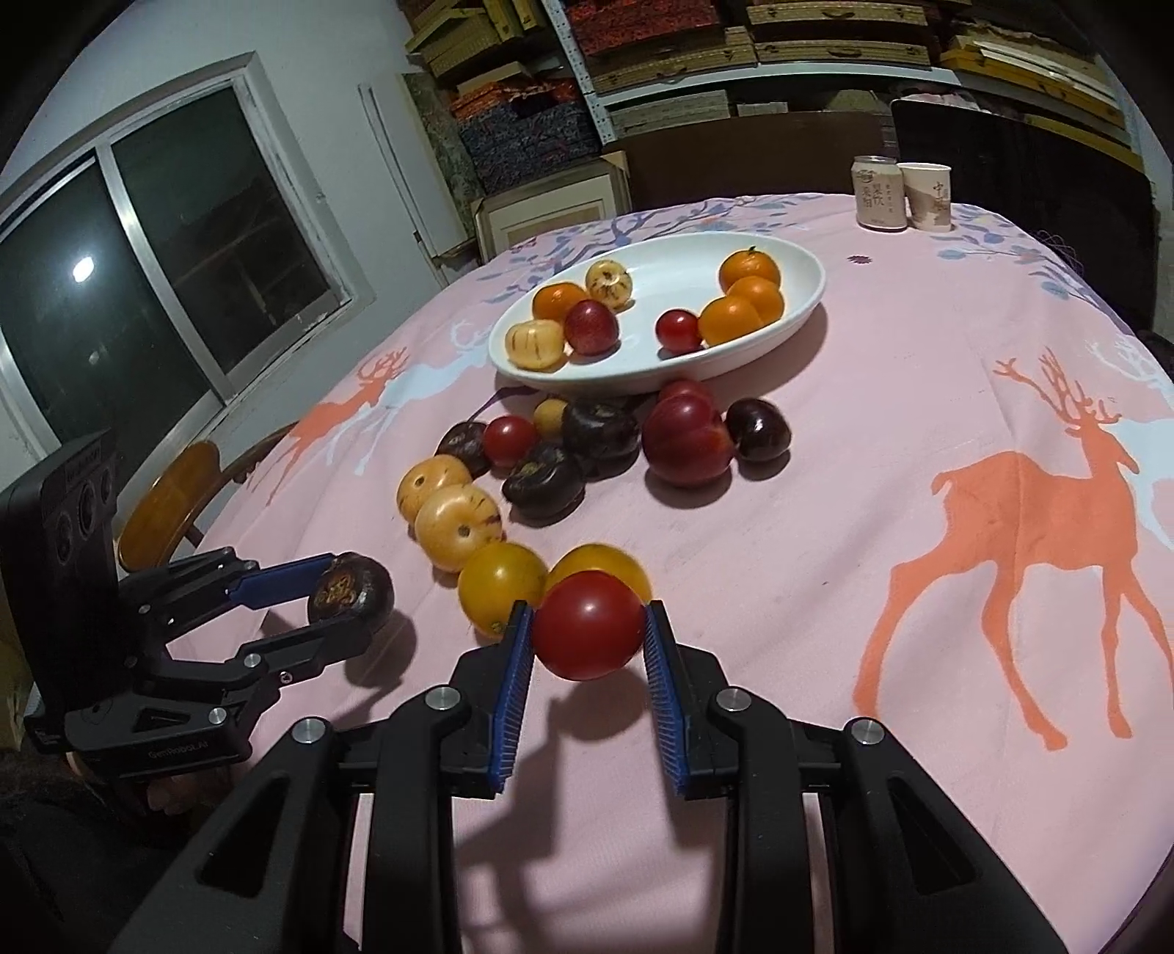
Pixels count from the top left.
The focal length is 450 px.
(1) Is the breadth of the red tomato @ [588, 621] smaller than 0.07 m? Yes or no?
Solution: yes
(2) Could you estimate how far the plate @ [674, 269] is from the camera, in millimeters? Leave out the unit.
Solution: 376
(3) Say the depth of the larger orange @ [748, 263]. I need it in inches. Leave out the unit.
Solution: 10.6
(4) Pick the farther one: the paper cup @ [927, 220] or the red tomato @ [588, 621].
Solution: paper cup
